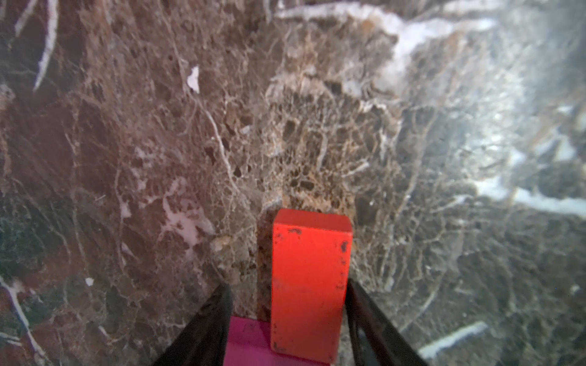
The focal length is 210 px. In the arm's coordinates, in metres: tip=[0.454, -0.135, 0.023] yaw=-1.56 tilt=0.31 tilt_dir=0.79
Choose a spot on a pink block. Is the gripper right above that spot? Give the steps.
Pink block: pixel (249, 351)
Going straight down, the gripper lands at: (288, 293)
Error right in the picture ≈ -0.016 m
Error up in the picture ≈ -0.025 m
Picture right, in the arm's axes = (cos(yaw), sin(yaw)) = (cos(-1.56), sin(-1.56)) = (0.011, -1.000)
Picture up, in the arm's axes = (-sin(yaw), cos(yaw)) = (1.000, 0.011)
Move = error right * picture right + error up * picture up = -0.016 * (0.011, -1.000) + (-0.025) * (1.000, 0.011) = (-0.025, 0.016) m
Goal = tip + move = (0.454, -0.135) + (-0.025, 0.016) = (0.429, -0.119) m
Distance to move = sqrt((-0.025)^2 + 0.016^2) = 0.030 m
Lined up (within 0.02 m)? 0.030 >= 0.02, so no
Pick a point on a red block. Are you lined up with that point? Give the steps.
Red block: pixel (312, 237)
Going straight down, the gripper lands at: (288, 293)
Error right in the picture ≈ 0.011 m
Error up in the picture ≈ 0.034 m
Picture right, in the arm's axes = (cos(yaw), sin(yaw)) = (cos(-1.56), sin(-1.56)) = (0.011, -1.000)
Picture up, in the arm's axes = (-sin(yaw), cos(yaw)) = (1.000, 0.011)
Move = error right * picture right + error up * picture up = 0.011 * (0.011, -1.000) + 0.034 * (1.000, 0.011) = (0.034, -0.011) m
Goal = tip + move = (0.454, -0.135) + (0.034, -0.011) = (0.488, -0.146) m
Distance to move = sqrt(0.034^2 + (-0.011)^2) = 0.036 m
Lined up (within 0.02 m)? 0.036 >= 0.02, so no
